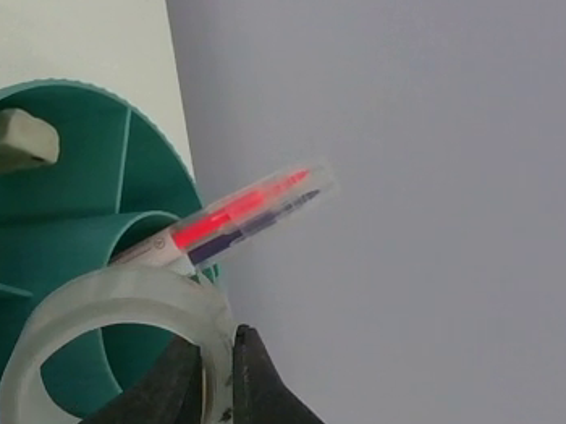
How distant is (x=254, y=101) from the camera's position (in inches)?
17.50

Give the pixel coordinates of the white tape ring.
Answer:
(55, 342)

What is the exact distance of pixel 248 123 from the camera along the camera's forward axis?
0.45 metres

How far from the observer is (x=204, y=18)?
1.475ft

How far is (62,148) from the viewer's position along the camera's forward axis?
8.98 inches

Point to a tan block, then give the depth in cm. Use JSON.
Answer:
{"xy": [4, 138], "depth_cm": 19.3}

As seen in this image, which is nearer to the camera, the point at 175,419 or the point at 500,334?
the point at 175,419

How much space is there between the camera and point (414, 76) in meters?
0.40

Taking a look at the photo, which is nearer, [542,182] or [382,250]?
[542,182]

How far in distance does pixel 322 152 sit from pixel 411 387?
170mm

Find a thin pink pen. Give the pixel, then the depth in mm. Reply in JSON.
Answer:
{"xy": [236, 212], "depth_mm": 199}

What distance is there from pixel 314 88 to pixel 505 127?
0.399 feet

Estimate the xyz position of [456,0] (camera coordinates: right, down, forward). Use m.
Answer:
(0.100, -0.122, 0.384)

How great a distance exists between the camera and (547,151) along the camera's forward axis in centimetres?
37.7

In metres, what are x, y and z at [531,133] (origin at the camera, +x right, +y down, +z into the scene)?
(0.143, -0.045, 0.379)

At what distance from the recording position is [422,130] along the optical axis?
403 millimetres

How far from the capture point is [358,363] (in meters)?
0.44

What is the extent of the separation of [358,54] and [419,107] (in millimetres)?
52

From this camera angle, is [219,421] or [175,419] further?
[219,421]

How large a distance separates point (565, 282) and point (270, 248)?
0.19 metres
